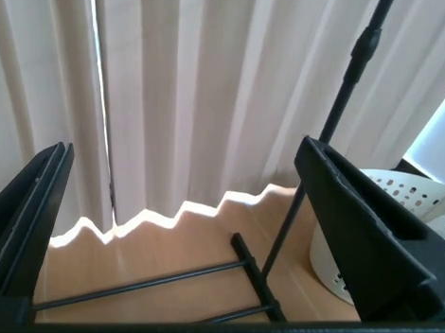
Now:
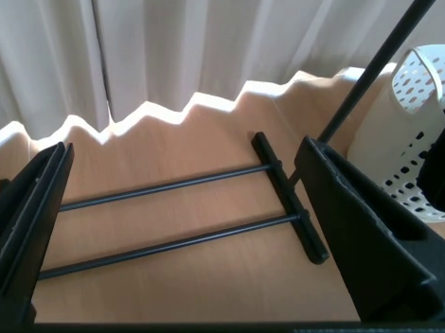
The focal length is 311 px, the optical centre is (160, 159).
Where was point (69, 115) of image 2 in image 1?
[81, 217]
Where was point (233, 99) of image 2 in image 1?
[215, 206]
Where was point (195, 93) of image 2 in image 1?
[184, 201]
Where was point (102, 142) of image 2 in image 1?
[106, 242]
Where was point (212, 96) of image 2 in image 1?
[198, 204]
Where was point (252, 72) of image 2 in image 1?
[230, 183]
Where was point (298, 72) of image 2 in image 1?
[269, 185]
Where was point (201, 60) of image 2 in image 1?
[187, 176]
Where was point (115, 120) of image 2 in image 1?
[118, 224]
